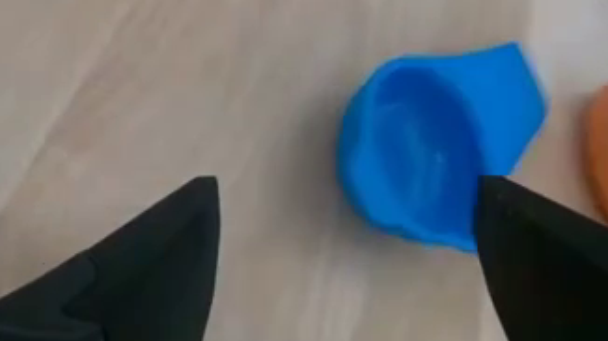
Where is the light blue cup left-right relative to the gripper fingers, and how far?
right 3.8 centimetres
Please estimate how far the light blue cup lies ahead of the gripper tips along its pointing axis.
7.7 centimetres
